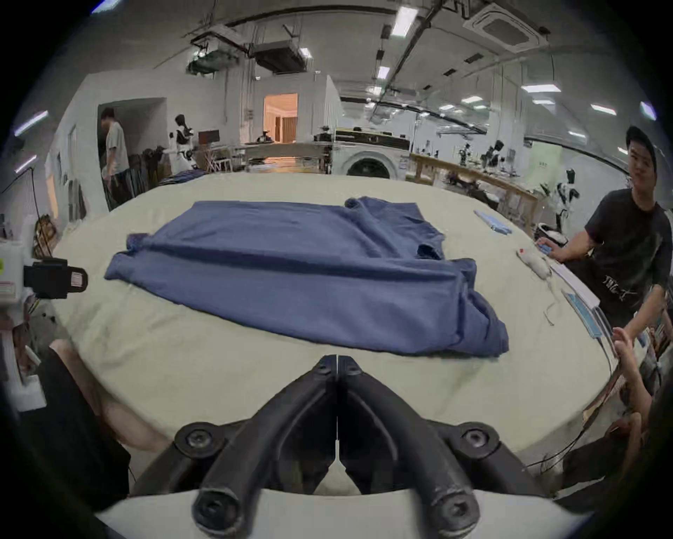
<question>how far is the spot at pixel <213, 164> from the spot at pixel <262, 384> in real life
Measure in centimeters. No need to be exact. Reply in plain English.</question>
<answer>The direct distance between the spot at pixel <262, 384> and the spot at pixel <213, 164> works out to 506 centimeters.</answer>
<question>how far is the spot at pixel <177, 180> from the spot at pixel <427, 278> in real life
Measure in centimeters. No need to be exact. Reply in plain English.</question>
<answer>The direct distance between the spot at pixel <427, 278> and the spot at pixel <177, 180> works out to 126 centimeters.</answer>
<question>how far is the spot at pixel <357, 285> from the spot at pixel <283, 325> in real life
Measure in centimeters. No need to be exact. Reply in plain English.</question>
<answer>The direct distance between the spot at pixel <283, 325> and the spot at pixel <357, 285> works out to 10 centimeters.</answer>
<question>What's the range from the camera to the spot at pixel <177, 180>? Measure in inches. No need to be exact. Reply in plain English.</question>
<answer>The distance between the lens and the spot at pixel <177, 180> is 32 inches.</answer>
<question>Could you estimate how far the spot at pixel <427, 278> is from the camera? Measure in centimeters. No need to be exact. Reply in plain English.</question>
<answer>From the viewpoint of this photo, the spot at pixel <427, 278> is 24 centimeters away.</answer>
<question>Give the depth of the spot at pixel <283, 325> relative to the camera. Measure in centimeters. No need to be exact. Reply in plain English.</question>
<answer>The distance between the lens and the spot at pixel <283, 325> is 19 centimeters.</answer>
